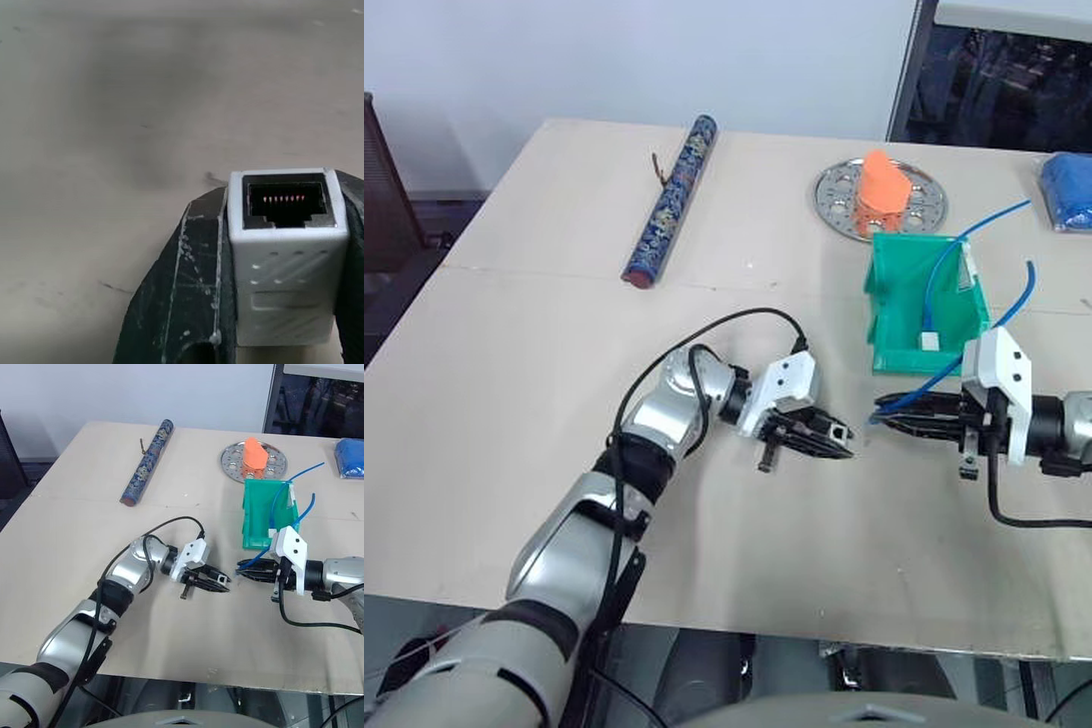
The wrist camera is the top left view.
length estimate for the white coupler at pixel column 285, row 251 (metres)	0.034
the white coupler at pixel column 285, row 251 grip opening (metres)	0.018
